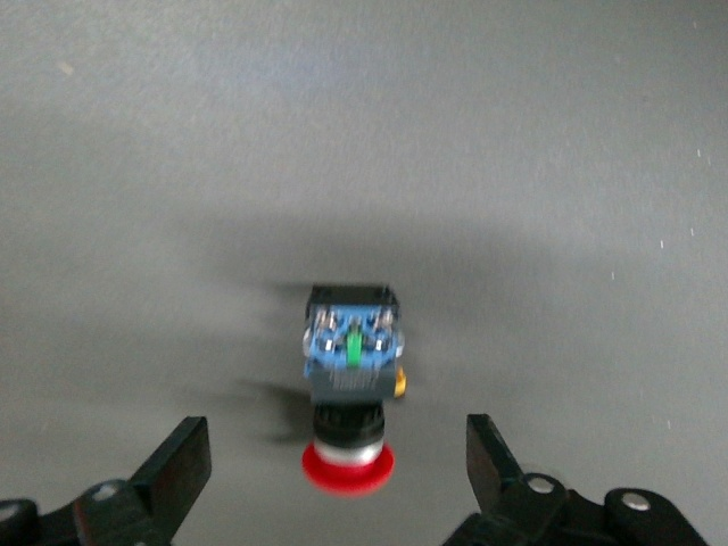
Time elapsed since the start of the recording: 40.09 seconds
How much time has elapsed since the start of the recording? The elapsed time is 40.09 seconds.
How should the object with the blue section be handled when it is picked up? It should be grasped gently by the sides of its body, without pressing on the red cap.
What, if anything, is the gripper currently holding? Nothing; it is empty.
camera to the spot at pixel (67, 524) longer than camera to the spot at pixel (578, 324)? Nope
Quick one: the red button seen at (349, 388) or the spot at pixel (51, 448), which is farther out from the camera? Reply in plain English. The spot at pixel (51, 448) is deeper.
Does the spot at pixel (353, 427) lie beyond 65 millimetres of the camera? Yep
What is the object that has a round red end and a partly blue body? A push-button switch.
